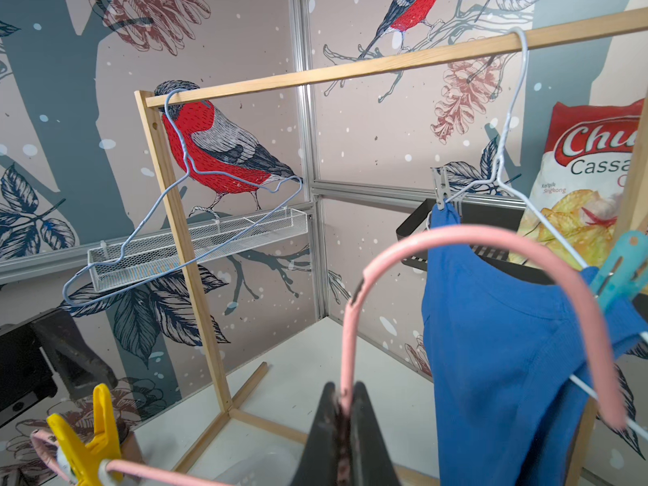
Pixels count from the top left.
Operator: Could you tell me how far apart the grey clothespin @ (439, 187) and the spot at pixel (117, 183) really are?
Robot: approx. 60.8 centimeters
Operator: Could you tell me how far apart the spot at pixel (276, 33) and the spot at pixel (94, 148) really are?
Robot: approx. 48.4 centimeters
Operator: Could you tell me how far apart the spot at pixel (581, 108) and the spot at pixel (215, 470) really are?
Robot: approx. 80.6 centimeters
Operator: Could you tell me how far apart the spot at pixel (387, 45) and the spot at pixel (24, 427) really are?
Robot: approx. 100.4 centimeters
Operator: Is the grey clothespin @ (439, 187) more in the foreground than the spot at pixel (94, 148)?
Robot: yes
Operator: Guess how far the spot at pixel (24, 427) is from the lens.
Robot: approx. 55.5 centimeters
